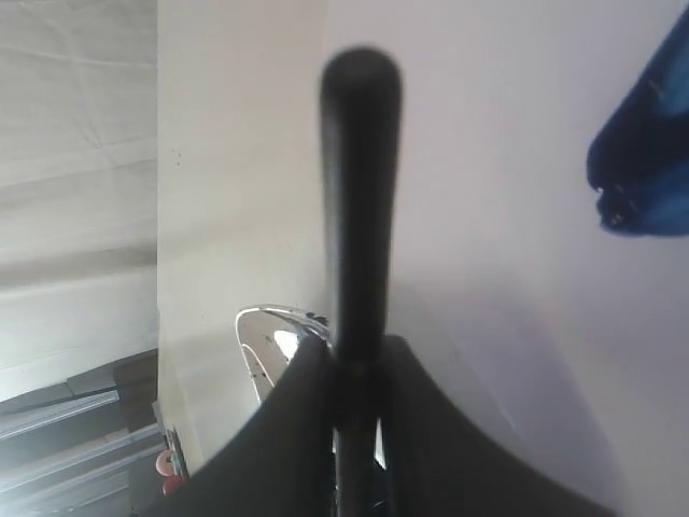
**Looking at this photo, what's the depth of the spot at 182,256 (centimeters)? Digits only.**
65.4

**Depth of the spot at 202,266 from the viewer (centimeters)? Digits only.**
53.8

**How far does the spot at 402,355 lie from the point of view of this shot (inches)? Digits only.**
4.1

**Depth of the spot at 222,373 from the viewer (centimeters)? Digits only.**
56.9

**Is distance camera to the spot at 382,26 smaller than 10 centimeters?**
no

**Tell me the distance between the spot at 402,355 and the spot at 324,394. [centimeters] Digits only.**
1.8

